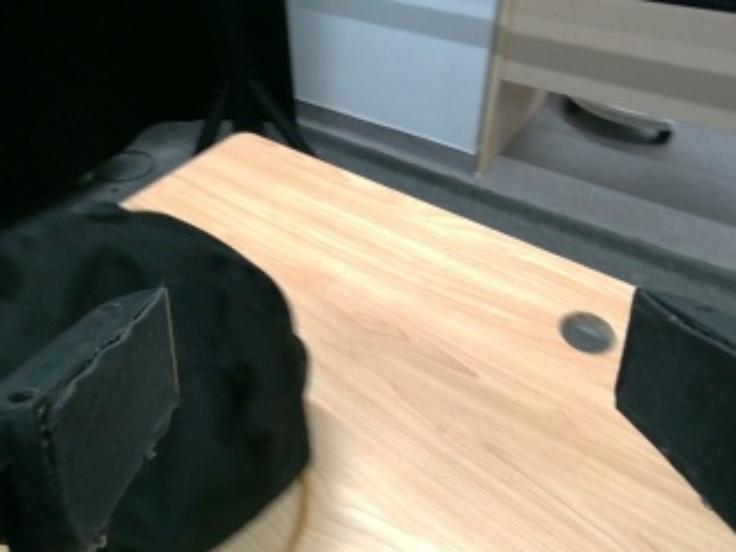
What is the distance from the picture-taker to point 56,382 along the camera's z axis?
0.201 ft

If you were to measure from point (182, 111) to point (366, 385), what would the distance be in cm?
164.6

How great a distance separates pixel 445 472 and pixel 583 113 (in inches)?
73.56

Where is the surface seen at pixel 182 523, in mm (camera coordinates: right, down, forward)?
(-74, 98, 196)

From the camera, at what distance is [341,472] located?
389 millimetres

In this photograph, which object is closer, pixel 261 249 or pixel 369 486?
pixel 369 486

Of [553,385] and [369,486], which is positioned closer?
[369,486]

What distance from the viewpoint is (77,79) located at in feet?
4.680

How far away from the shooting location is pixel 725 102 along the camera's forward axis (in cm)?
120.9

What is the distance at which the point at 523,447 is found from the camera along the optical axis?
15.80 inches

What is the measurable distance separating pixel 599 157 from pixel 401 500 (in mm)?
1637

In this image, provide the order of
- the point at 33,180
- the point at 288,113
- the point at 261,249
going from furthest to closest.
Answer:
1. the point at 288,113
2. the point at 33,180
3. the point at 261,249

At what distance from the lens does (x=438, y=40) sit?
147.6 centimetres

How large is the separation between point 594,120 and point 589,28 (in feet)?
2.213

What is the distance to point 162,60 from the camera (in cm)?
162.1

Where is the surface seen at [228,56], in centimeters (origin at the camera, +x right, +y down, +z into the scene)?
(-42.4, -67.0, 150.7)

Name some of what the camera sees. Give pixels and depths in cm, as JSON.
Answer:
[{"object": "disc", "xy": [587, 332], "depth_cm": 47.9}, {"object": "cap", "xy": [221, 334], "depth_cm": 20.8}]

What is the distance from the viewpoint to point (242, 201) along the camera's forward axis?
0.630m
